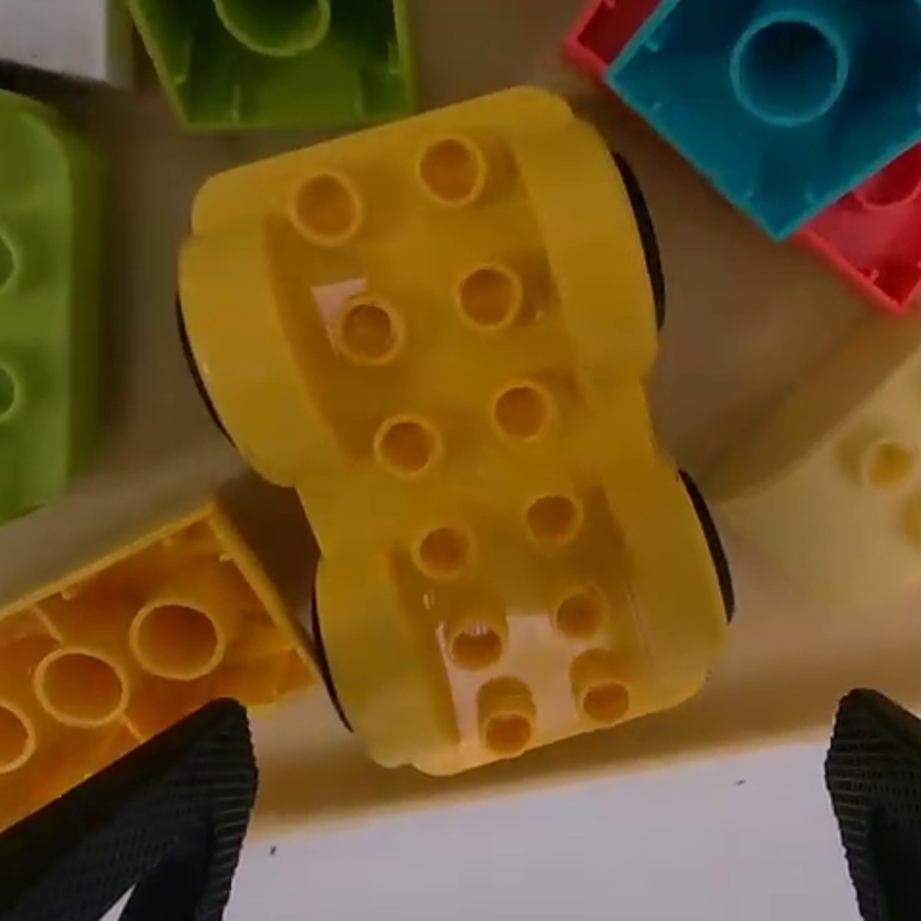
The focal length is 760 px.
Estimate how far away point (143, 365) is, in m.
0.118
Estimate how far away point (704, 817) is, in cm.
15.8
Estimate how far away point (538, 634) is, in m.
0.109
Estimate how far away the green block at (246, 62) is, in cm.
9.5
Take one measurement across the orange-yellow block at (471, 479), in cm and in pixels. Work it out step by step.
Actual size ≈ 8.9 cm
Edges: (370, 132), (548, 742)
Size in pixels = √((548 − 370)² + (742 − 132)²) = 635 px
